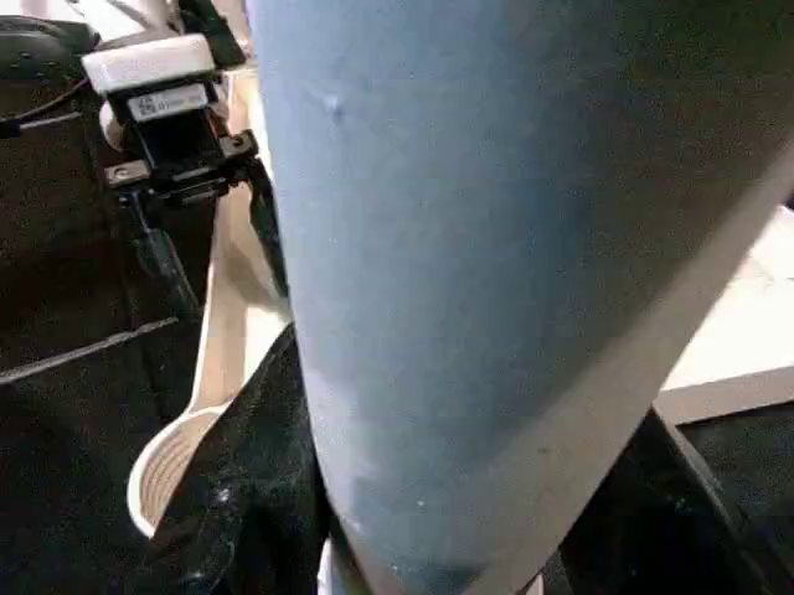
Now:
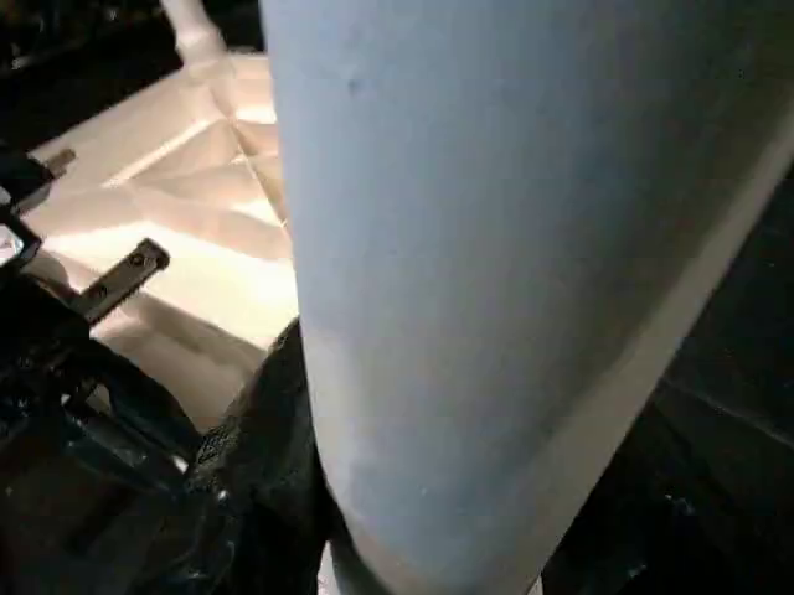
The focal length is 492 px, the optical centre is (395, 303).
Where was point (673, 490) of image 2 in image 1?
on the gripper
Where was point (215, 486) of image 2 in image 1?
on the gripper
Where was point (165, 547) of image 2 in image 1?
on the gripper
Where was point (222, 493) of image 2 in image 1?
on the gripper
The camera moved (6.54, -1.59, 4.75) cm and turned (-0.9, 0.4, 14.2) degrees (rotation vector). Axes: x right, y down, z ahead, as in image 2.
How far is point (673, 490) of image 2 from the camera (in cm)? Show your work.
In image 1: it moves with the camera, so can't triangulate
Depth by eye ≈ 6.5 cm
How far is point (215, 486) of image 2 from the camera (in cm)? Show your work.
In image 1: it moves with the camera, so can't triangulate
Depth by eye ≈ 6.3 cm
